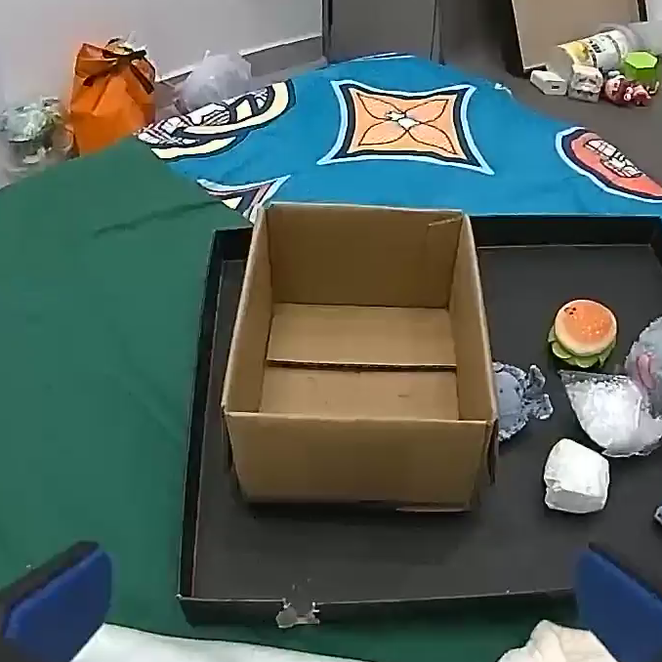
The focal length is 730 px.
The burger toy seen at <585, 325> is approximately 2.0 in in width.
